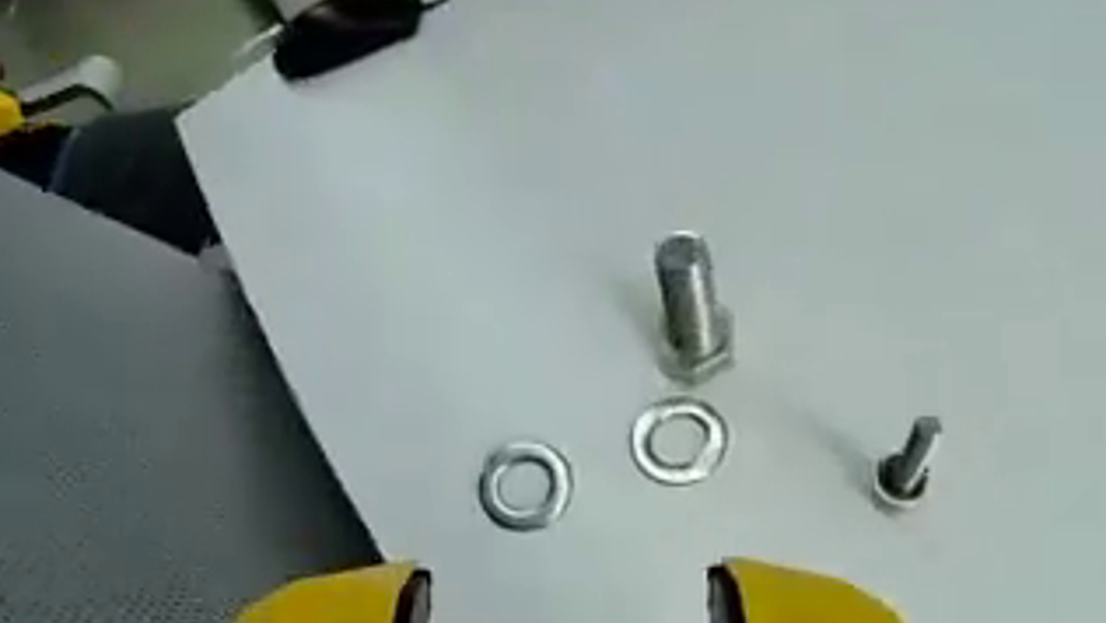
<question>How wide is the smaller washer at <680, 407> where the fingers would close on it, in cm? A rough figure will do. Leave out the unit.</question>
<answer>4</answer>
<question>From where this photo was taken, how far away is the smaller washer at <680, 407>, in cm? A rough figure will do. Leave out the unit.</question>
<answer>27</answer>
